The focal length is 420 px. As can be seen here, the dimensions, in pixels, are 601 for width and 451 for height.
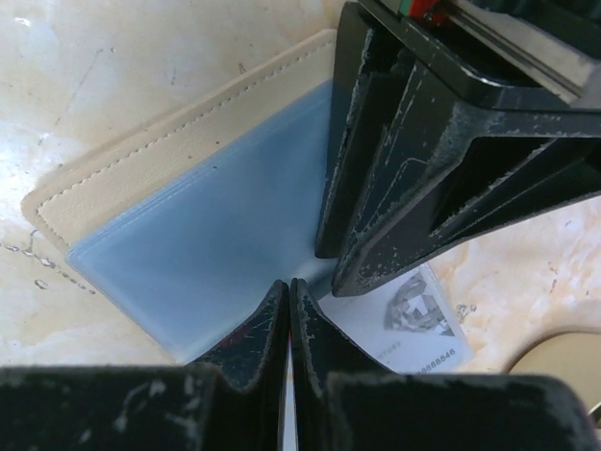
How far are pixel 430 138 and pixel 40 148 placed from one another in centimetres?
10.4

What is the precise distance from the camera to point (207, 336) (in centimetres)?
15.3

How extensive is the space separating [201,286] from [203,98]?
2.45 inches

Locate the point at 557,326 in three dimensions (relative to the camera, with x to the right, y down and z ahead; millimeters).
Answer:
(141, 55, 225)

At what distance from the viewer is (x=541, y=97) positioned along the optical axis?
0.068 metres

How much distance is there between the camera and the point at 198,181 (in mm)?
131

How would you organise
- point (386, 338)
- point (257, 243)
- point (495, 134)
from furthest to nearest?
point (386, 338), point (257, 243), point (495, 134)

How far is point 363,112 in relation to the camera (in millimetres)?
115

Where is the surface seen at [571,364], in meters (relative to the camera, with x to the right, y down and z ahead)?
(0.134, 0.069, 0.202)

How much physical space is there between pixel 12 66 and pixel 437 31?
0.340 ft

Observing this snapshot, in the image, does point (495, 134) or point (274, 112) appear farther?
point (274, 112)

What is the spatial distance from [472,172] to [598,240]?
0.516ft

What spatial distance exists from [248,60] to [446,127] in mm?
70

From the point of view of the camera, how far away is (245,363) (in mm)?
75

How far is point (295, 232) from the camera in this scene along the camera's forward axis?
148 mm

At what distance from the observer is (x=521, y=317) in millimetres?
212

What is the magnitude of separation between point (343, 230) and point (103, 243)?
0.254 ft

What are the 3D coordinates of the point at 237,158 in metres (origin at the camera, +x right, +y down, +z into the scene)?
(-0.020, -0.021, 0.132)

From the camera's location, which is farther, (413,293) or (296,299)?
(413,293)

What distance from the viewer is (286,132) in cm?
13.3

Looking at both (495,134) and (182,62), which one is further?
(182,62)

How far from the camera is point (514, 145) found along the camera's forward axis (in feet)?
0.292

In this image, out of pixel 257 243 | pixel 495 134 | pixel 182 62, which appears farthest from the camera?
pixel 257 243
